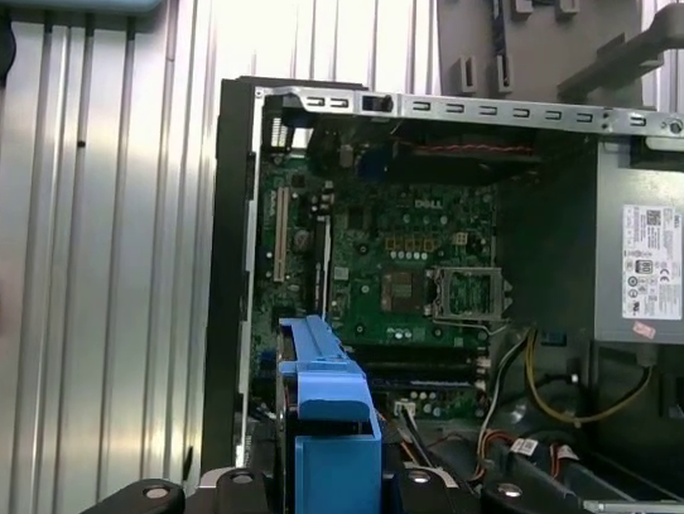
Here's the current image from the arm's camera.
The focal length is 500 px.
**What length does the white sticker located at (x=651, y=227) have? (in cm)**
About 7.7 centimetres, I think.

